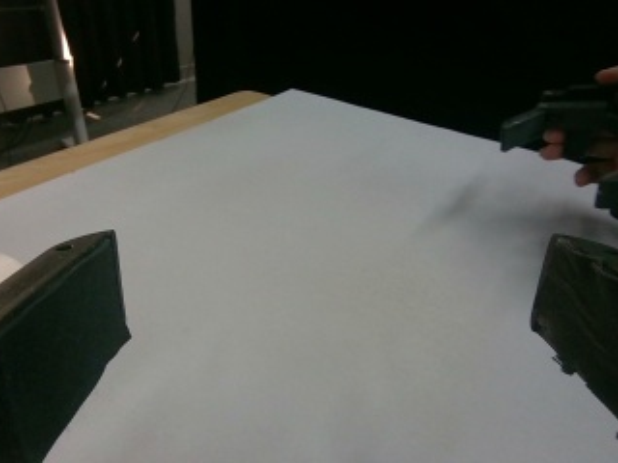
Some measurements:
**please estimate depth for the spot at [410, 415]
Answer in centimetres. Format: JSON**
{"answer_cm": 23.3}

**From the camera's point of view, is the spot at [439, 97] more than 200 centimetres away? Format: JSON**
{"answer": false}

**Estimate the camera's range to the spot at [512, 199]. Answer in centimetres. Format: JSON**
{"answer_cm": 44.8}

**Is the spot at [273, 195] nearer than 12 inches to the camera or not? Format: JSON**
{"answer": false}

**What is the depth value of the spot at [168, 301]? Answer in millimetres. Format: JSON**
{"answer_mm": 283}

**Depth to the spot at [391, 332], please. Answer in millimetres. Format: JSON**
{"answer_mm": 282}

